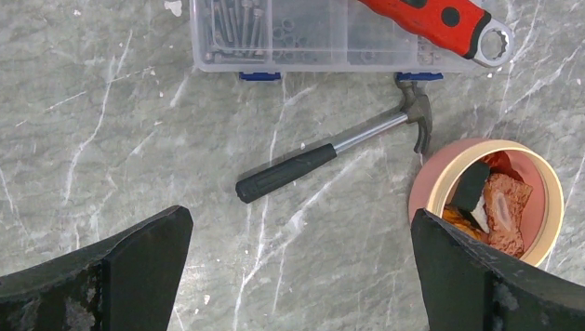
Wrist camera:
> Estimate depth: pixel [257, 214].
Looks like 12.6 in.
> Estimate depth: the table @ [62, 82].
Looks like 11.2 in.
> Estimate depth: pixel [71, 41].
Looks like 11.1 in.
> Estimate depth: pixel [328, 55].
Looks like 10.6 in.
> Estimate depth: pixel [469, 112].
Looks like 13.3 in.
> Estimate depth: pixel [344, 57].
Looks like 10.7 in.
